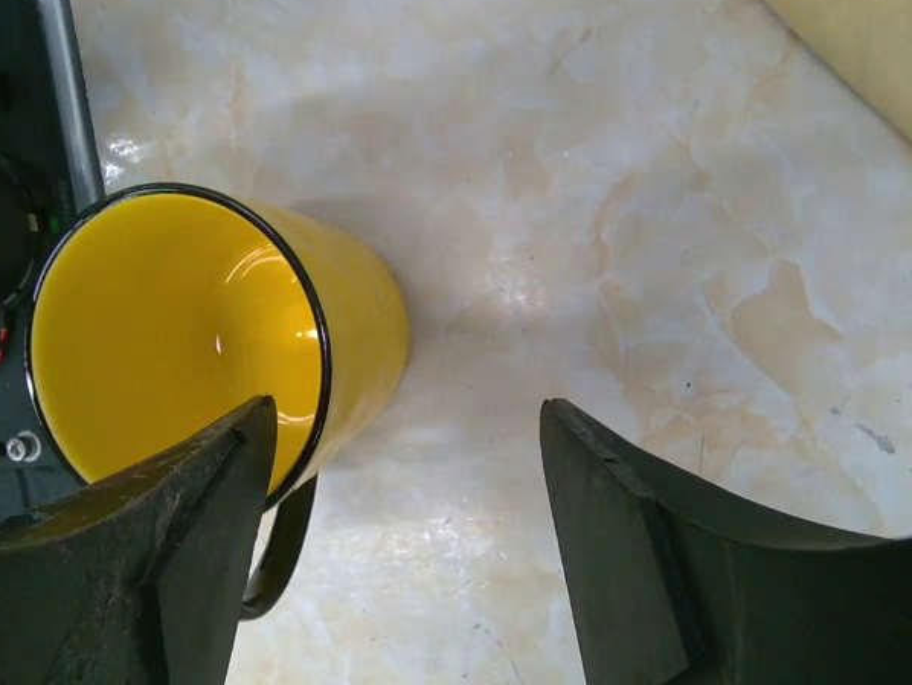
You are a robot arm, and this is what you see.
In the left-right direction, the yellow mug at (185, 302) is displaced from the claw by 77 millimeters left.
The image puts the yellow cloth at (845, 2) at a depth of 159 millimeters.
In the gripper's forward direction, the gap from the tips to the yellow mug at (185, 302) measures 56 millimeters.
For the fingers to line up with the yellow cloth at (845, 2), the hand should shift 118 millimeters right.
